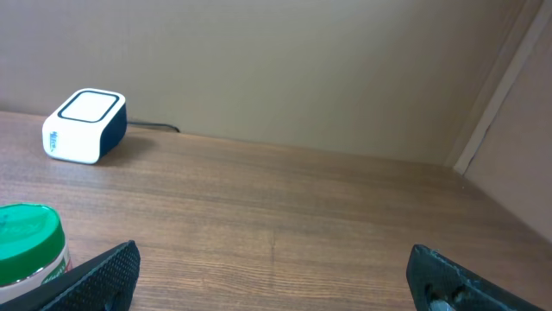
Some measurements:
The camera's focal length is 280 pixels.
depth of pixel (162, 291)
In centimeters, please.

27.6 centimetres

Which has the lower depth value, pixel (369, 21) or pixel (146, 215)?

pixel (146, 215)

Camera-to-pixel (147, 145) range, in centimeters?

54.2 centimetres

